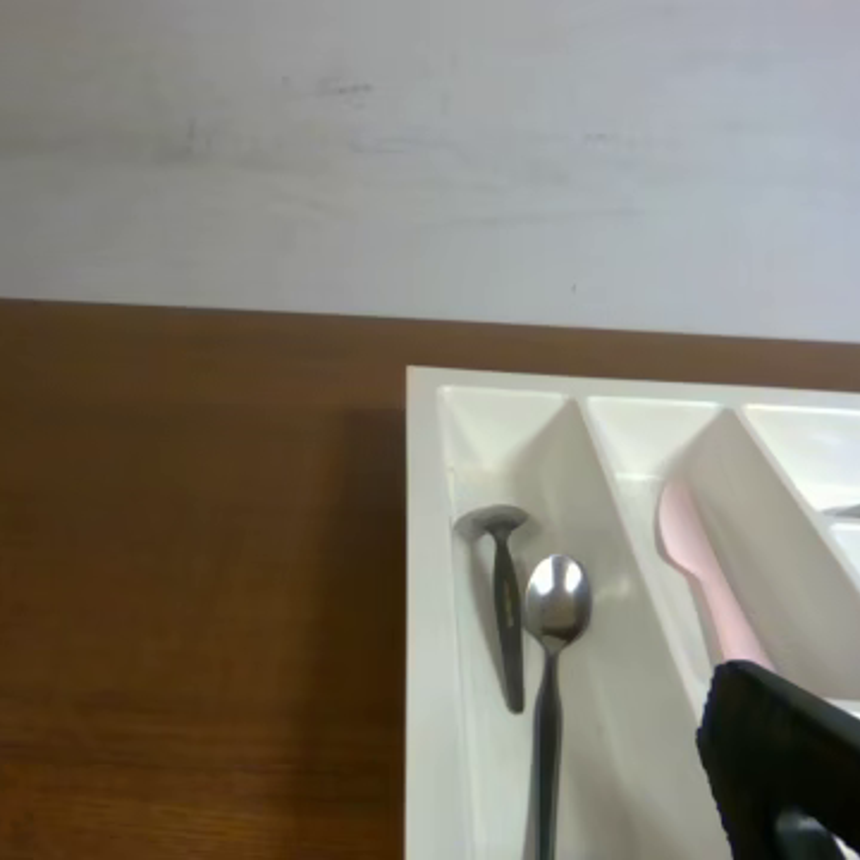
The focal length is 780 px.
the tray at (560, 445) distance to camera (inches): 16
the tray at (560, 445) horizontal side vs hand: right
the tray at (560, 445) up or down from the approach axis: down
